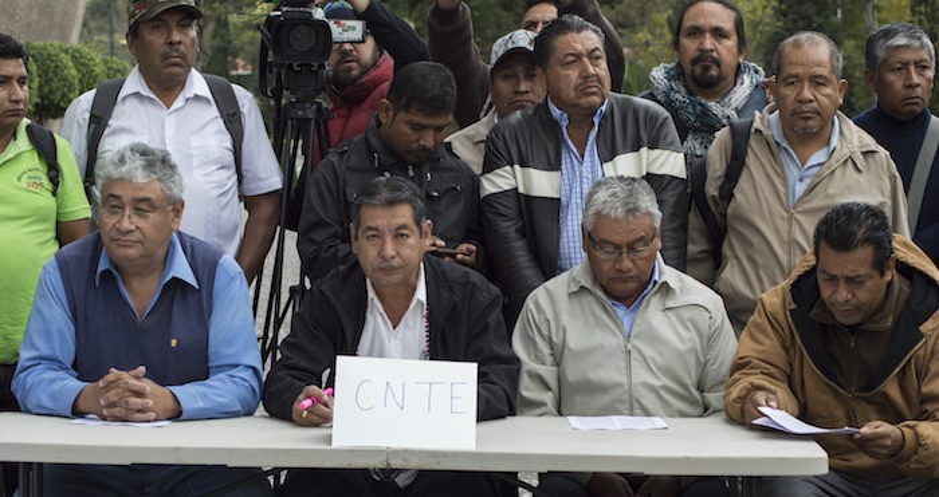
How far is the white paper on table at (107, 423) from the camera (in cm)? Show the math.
Opposite edges: (72, 419), (170, 423)
True span ≈ 29.2 cm
Span in pixels = sqrt((170 - 72)^2 + (423 - 419)^2) = 98 px
Focal length ≈ 1330 px
Depth = focal length * true span / span in pixels = 1330 * 29.2 / 98 = 396.3 cm
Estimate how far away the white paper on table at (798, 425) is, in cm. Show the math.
Opposite edges: (757, 408), (858, 433)
True span ≈ 29.7 cm
Span in pixels = sqrt((858 - 757)^2 + (433 - 408)^2) = 104 px
Depth = focal length * true span / span in pixels = 1330 * 29.7 / 104 = 379.8 cm
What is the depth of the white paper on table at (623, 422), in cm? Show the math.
Opposite edges: (568, 423), (666, 423)
True span ≈ 29.8 cm
Span in pixels = 666 - 568 = 98 px
Depth = focal length * true span / span in pixels = 1330 * 29.8 / 98 = 404.4 cm
